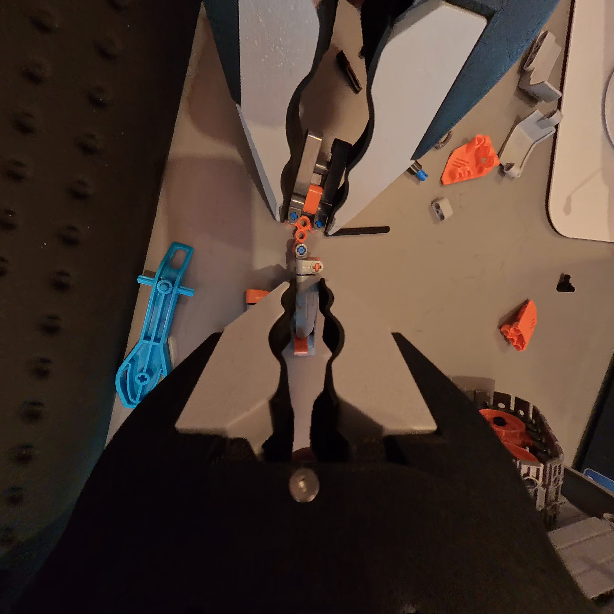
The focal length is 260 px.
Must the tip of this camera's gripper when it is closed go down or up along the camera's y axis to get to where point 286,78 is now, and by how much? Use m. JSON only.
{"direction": "up", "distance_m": 0.063}

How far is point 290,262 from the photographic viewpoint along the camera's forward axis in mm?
169

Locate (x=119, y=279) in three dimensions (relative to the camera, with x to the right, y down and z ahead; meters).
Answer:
(-0.097, -0.014, 0.134)

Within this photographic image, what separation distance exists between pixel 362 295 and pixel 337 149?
3.65 inches

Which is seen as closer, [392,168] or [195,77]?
[392,168]

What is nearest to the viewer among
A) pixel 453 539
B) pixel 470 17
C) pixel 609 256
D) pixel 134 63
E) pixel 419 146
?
pixel 453 539

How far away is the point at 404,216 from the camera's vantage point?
18.6 cm

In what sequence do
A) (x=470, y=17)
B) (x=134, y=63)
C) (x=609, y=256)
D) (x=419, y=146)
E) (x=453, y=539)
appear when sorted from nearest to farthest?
1. (x=453, y=539)
2. (x=470, y=17)
3. (x=419, y=146)
4. (x=134, y=63)
5. (x=609, y=256)

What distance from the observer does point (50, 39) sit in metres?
0.112

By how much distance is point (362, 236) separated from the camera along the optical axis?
0.591ft

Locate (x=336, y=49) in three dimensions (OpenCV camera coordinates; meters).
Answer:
(0.019, -0.162, 0.162)

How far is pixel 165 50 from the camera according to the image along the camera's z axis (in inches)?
5.04

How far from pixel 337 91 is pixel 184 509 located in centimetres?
21.5

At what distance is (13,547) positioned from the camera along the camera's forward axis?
128 millimetres

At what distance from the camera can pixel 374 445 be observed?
0.059 meters

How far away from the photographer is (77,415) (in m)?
0.132

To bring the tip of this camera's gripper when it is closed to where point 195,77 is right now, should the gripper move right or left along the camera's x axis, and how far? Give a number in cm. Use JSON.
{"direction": "left", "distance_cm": 6.3}

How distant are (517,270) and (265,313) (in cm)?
22.8

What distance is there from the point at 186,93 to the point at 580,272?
13.48 inches

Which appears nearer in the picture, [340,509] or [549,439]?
[340,509]

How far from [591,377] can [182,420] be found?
1.208 ft

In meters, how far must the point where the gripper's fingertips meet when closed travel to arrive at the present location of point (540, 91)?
0.223

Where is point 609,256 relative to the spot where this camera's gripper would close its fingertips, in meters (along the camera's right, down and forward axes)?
(0.285, -0.033, 0.091)

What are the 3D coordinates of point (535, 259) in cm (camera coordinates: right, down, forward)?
(19.6, -4.0, 22.1)

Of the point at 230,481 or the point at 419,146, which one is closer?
the point at 230,481

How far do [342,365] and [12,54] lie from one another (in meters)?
0.187

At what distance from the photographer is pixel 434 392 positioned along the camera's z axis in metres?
0.072
